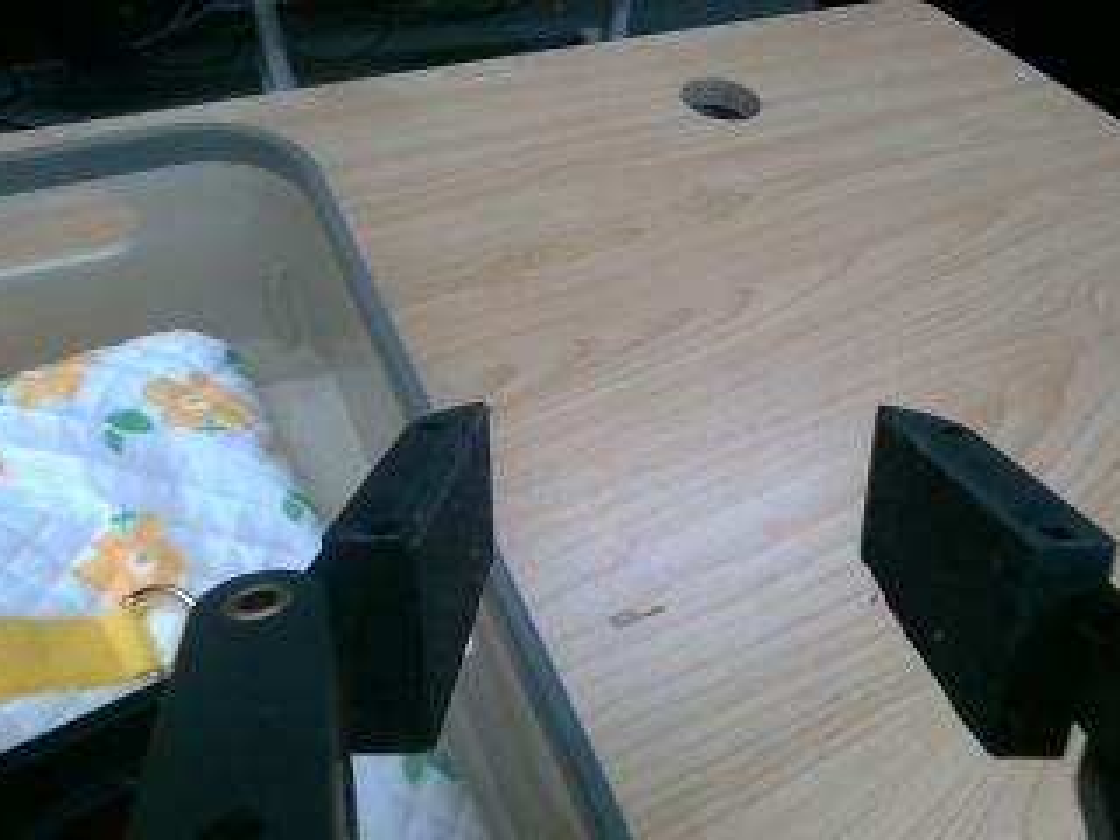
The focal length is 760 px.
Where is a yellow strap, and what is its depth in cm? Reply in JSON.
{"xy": [8, 656], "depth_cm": 17.4}
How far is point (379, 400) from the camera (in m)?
0.21
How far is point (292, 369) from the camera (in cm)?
28.5
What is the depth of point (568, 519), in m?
0.26
